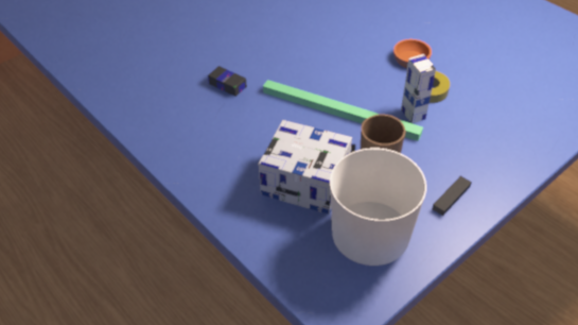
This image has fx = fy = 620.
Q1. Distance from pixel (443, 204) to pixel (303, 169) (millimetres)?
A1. Around 211 mm

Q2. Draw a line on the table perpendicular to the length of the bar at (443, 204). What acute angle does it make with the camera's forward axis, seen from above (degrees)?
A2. Around 48°

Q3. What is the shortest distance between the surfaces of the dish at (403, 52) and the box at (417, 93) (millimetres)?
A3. Around 89 mm

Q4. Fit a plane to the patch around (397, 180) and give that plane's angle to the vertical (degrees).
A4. Around 3°

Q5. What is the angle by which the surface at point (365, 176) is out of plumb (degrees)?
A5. Around 3°

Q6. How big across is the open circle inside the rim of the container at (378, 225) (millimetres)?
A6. Around 120 mm

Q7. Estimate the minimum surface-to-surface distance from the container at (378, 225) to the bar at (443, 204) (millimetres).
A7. Around 45 mm

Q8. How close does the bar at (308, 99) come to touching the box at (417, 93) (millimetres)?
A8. Around 16 mm

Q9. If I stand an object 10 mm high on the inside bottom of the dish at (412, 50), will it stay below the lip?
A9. Yes

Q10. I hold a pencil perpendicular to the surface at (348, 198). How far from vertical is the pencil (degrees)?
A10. Around 86°

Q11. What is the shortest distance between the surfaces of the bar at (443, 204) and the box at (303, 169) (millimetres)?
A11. Around 136 mm

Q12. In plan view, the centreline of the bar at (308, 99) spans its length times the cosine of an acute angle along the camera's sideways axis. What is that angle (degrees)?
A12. Around 26°

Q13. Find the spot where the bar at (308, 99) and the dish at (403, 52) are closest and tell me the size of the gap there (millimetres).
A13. Around 142 mm

